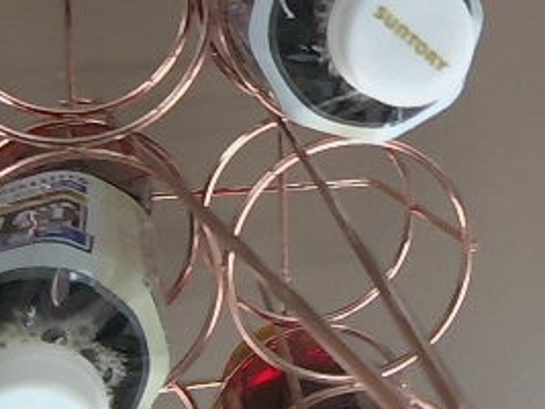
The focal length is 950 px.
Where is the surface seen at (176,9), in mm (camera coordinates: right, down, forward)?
(-49, -99, 483)

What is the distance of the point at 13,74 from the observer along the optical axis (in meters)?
0.471

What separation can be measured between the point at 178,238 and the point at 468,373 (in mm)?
189

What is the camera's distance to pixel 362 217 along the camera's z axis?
52.6 cm

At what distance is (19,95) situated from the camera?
473 mm

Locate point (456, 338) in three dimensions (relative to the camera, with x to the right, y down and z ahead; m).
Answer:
(0.106, 0.077, 0.552)

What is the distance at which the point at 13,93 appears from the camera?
0.473 metres

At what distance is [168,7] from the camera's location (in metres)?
0.482

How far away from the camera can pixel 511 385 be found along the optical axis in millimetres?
566

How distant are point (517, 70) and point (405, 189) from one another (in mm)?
96

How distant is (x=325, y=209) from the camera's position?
520mm

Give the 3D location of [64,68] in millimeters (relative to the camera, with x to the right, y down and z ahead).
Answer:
(-101, -67, 475)

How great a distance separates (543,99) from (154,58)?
8.81 inches

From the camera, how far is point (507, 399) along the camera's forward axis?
56.7 cm

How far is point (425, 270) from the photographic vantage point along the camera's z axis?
540 millimetres

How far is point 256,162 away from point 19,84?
0.124 meters
